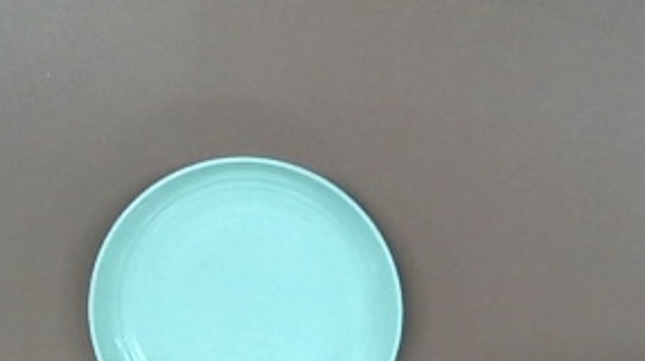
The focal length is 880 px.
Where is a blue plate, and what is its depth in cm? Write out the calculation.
Location: (244, 280)
Edge pixels: (91, 311), (402, 311)
Size in pixels = 402 - 91 = 311 px
True size: about 19.8 cm
Distance from the camera = focal length * true size / size in pixels = 880 * 19.8 / 311 = 56.0 cm
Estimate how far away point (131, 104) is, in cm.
55.8
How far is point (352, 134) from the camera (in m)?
0.56
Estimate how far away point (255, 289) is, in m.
0.57
